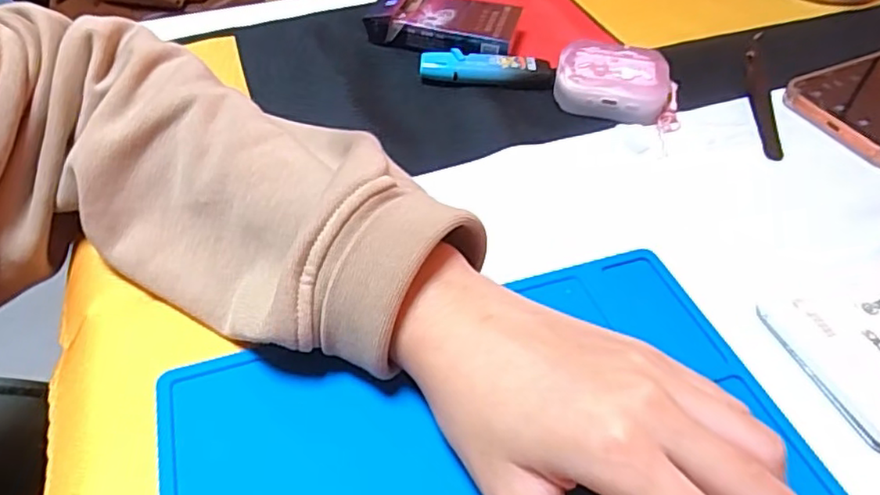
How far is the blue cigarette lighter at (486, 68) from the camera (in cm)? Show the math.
Endpoints: (419, 64), (554, 75)
True size ~ 8.8 cm
Size in pixels = sqrt((554 - 419)**2 + (75 - 64)**2) = 135 px
Focal length ~ 630 px
Depth = focal length * true size / size in pixels = 630 * 8.8 / 135 = 41.1 cm
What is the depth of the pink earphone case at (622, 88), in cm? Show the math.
Endpoints: (555, 75), (676, 93)
True size ~ 7.4 cm
Size in pixels = sqrt((676 - 555)**2 + (93 - 75)**2) = 122 px
Depth = focal length * true size / size in pixels = 630 * 7.4 / 122 = 38.2 cm
